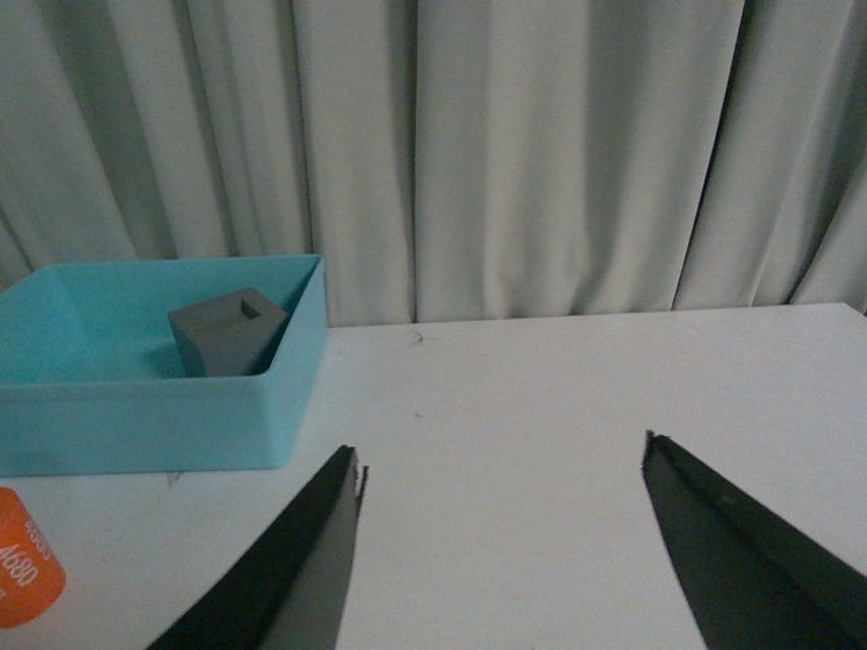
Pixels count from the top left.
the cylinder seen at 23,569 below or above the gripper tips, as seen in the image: below
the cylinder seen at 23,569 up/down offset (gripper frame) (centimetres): down 22.6
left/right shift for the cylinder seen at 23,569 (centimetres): left 26.5
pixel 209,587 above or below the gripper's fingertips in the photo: below
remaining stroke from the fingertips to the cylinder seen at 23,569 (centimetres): 13.8
